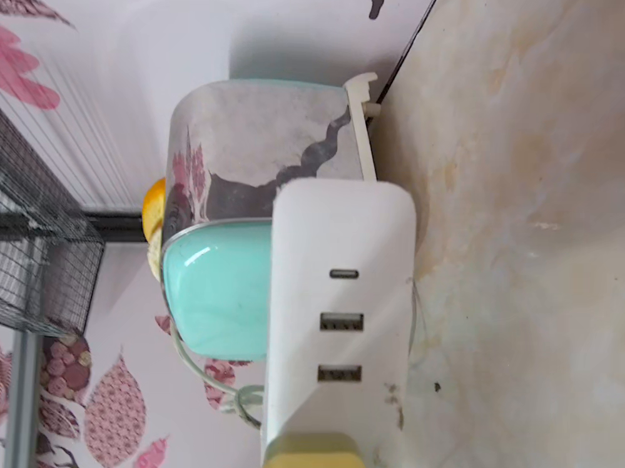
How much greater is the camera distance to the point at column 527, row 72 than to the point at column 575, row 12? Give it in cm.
3 cm
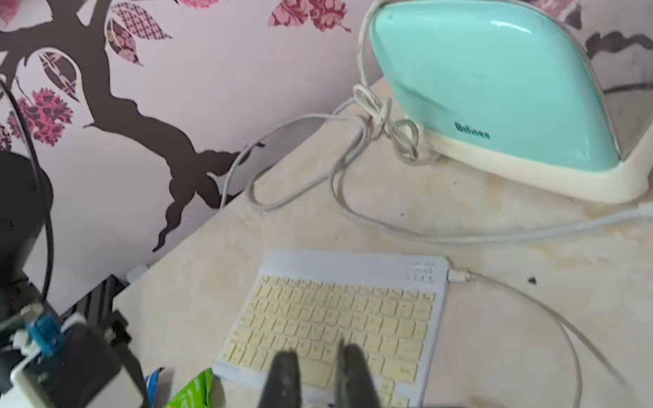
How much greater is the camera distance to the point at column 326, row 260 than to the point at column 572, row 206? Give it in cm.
12 cm
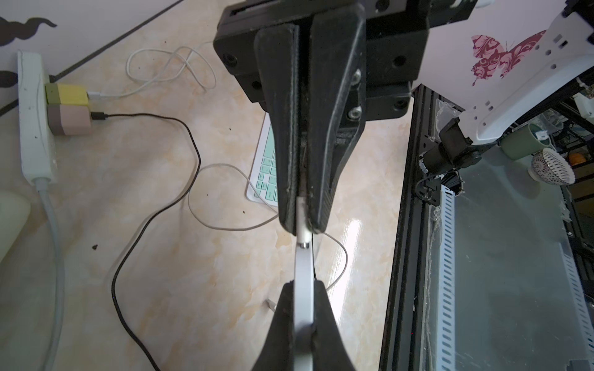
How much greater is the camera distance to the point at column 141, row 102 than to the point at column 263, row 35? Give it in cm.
32 cm
